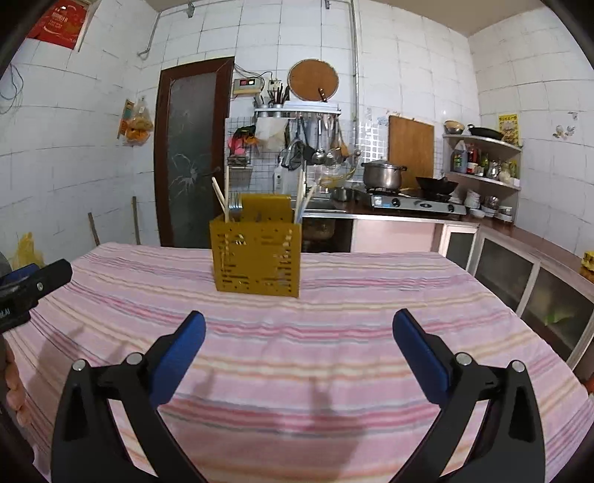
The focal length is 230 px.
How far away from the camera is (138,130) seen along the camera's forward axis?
1322 mm

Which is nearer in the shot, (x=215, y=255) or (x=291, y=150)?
(x=215, y=255)

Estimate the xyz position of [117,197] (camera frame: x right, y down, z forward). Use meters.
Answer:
(-1.415, -0.366, 1.348)

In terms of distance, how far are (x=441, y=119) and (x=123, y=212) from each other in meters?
2.777

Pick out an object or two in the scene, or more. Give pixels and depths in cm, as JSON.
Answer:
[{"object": "caddy", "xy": [256, 256], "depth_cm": 37.2}, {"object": "steel pot", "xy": [382, 175], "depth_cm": 122.2}]

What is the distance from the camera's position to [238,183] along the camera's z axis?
160.3 centimetres

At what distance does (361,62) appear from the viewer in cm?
131.5

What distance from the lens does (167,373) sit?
6.4 cm

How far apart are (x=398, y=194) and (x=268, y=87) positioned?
1.167 meters

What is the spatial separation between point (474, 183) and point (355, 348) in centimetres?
213.2

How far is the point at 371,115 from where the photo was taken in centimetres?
146.5

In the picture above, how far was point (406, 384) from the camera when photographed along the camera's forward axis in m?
0.202

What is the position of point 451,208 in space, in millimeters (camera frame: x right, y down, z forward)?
(967, -224, 1190)

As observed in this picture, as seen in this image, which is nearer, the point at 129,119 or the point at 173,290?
the point at 173,290

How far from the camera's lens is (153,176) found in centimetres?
155.0

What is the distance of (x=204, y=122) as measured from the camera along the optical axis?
57.24 inches

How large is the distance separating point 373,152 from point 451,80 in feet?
3.964

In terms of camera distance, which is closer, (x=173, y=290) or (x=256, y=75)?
(x=173, y=290)
